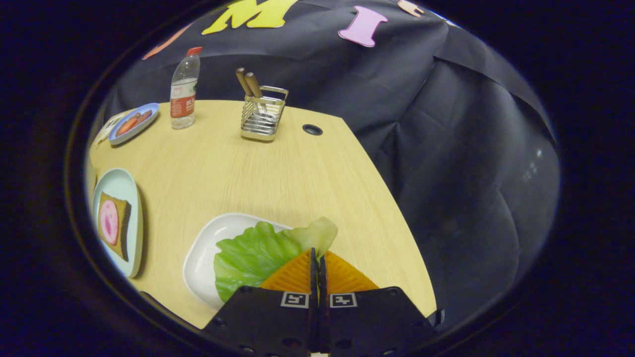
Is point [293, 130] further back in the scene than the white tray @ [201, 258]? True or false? True
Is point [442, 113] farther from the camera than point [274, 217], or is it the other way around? Point [442, 113]
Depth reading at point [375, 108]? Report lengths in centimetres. 64.3 cm
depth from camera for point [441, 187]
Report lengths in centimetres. 52.8 cm
